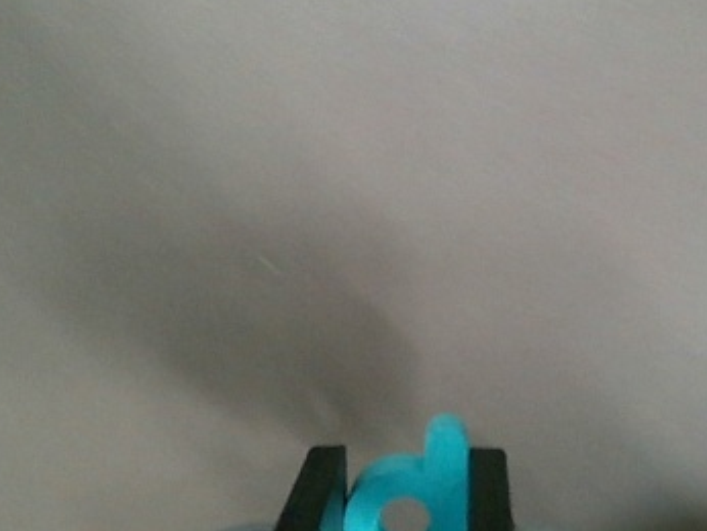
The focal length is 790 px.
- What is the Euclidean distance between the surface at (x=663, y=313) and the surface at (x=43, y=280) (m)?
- ~0.143 m
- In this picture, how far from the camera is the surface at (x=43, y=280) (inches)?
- ~7.6 in
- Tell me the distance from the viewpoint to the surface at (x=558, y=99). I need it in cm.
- ~17.1 cm
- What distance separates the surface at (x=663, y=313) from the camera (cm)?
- ~17.8 cm
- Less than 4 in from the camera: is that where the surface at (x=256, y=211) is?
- no
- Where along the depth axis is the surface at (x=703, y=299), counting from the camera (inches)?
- ~7.0 in
